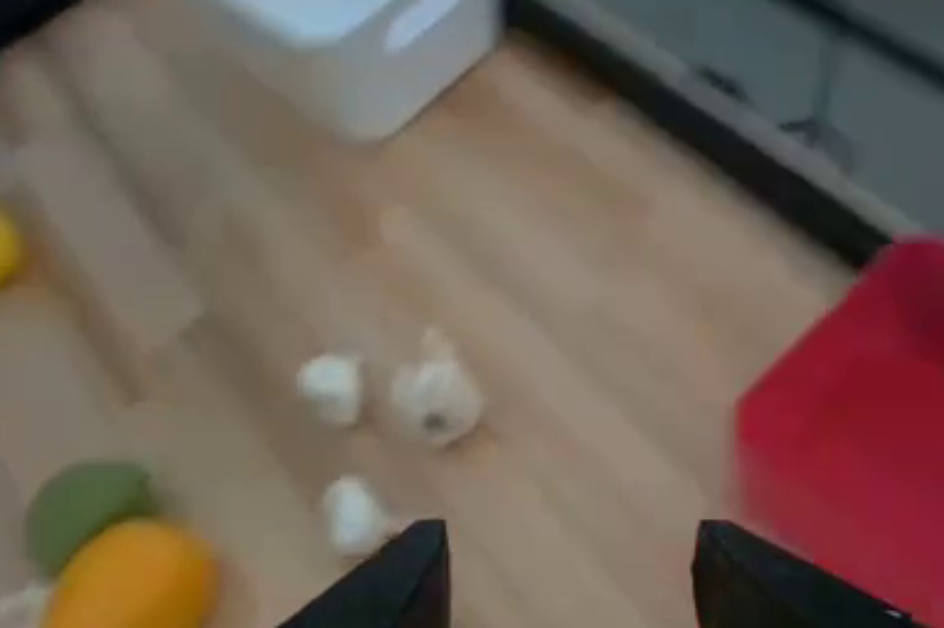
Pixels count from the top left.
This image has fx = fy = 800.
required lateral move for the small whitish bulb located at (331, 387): left
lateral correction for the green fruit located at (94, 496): left
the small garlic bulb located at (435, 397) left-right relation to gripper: left
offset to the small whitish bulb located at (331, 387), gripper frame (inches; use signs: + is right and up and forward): -3.7, -2.5, 10.3
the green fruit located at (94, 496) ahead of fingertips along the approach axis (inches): 8.7
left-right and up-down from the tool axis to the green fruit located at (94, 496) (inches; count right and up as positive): -7.6, -4.0
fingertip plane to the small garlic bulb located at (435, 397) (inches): 9.1
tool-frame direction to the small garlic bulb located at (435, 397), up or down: down
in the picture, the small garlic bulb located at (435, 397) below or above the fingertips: above
